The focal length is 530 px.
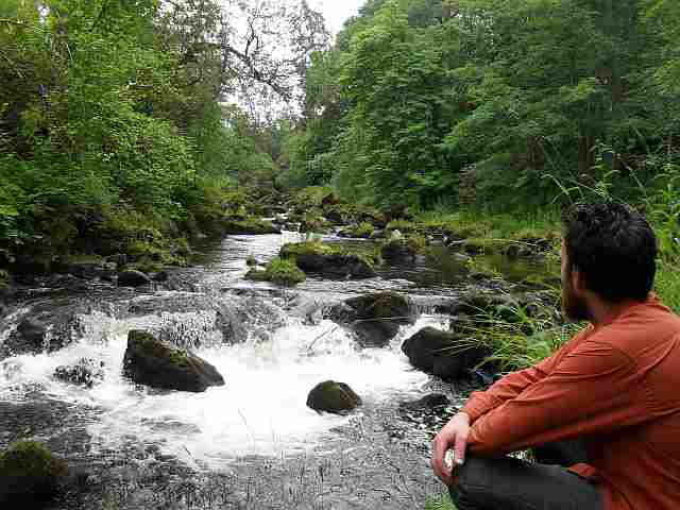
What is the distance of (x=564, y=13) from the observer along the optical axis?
16391 mm

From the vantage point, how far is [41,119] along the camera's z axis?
9.59m

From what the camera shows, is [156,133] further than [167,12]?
No

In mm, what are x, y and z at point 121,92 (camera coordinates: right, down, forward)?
(-4782, -3548, 11641)

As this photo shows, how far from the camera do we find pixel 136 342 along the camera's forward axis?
7152mm

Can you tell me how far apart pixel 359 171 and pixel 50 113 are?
2066cm

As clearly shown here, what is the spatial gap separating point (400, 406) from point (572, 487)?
4695 mm

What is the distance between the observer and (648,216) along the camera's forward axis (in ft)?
16.3

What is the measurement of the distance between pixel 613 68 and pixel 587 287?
1718 centimetres

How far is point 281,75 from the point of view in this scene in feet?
60.4

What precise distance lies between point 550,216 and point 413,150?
9.91 m

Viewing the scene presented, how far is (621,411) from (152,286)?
403 inches

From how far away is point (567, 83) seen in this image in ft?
57.1

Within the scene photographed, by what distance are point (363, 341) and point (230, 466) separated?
4.28 meters

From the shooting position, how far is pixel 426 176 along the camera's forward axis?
86.6 feet

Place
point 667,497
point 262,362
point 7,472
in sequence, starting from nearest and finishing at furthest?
point 667,497 < point 7,472 < point 262,362

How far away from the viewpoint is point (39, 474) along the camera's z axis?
425 cm

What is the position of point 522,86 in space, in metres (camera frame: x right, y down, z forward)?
(6.55, -6.05, 19.09)

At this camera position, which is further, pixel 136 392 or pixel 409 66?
pixel 409 66

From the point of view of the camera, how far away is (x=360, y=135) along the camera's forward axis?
29.0m

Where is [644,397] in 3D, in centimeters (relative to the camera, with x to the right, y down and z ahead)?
(103, 48, 179)

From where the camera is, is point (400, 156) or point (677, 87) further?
point (400, 156)

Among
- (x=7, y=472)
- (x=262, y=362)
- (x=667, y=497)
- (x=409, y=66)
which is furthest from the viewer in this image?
(x=409, y=66)
